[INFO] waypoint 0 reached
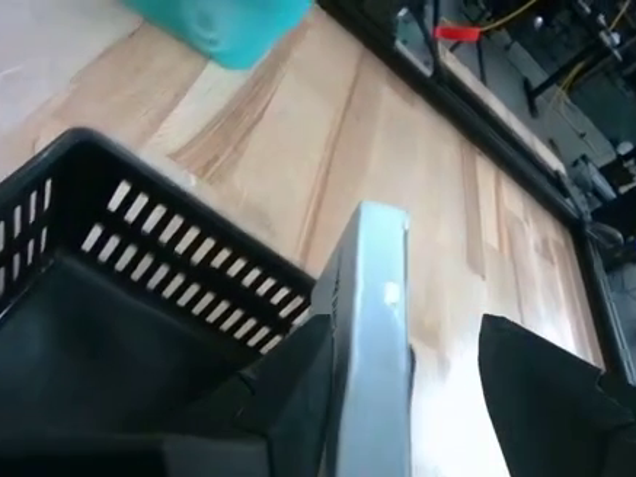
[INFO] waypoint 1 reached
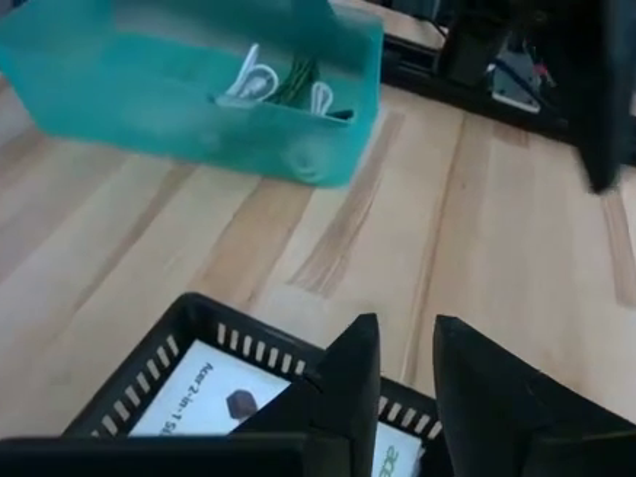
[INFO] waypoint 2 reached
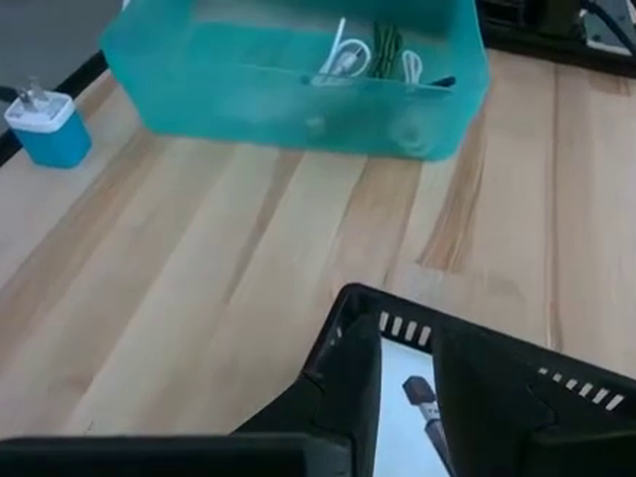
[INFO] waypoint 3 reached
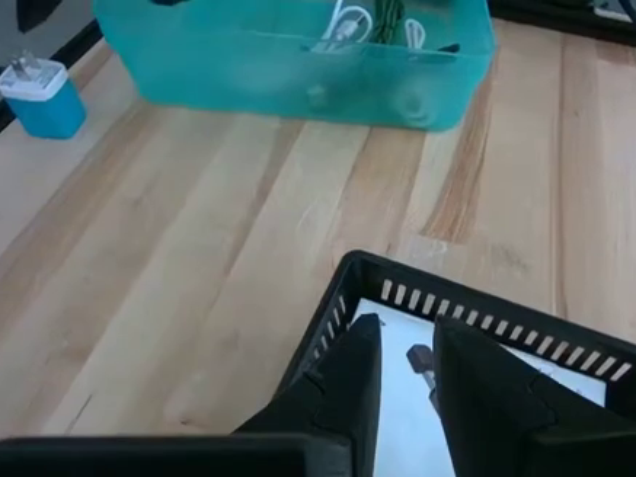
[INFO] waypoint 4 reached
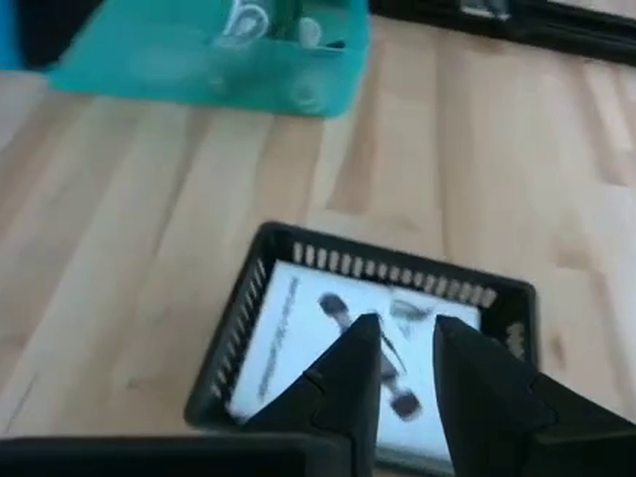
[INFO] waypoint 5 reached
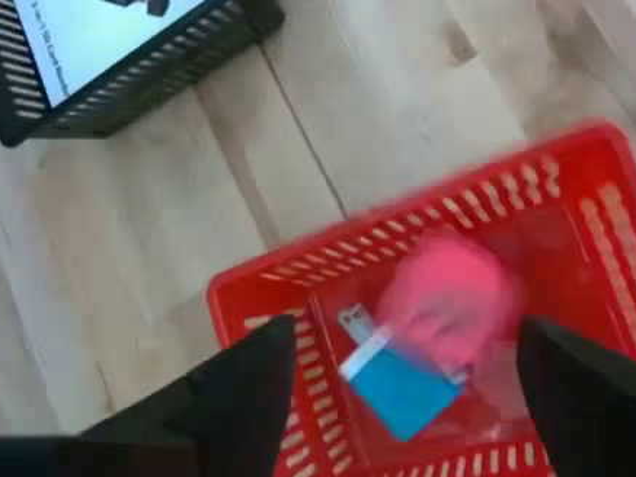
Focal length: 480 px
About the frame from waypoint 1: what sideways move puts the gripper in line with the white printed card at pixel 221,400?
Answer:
Left: 7.6 cm.
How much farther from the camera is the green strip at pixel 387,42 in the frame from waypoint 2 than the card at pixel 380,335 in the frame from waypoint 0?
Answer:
32.4 cm.
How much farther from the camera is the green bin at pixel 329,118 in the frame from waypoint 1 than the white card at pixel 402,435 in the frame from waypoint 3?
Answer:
13.0 cm.
